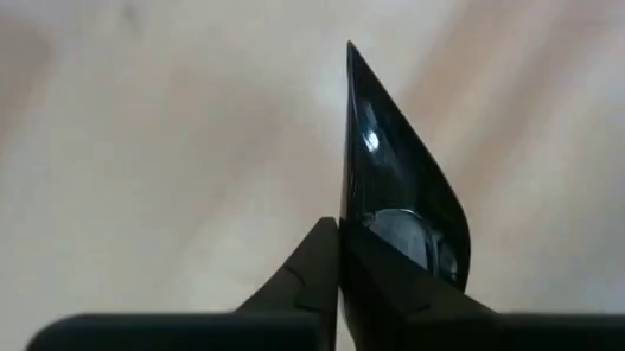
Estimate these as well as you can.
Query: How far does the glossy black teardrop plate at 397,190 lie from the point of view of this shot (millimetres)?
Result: 104
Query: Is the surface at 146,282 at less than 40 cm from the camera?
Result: Yes
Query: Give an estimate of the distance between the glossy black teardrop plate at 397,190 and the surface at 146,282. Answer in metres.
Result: 0.133
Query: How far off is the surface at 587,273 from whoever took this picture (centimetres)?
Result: 22.8
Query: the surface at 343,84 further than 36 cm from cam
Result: No
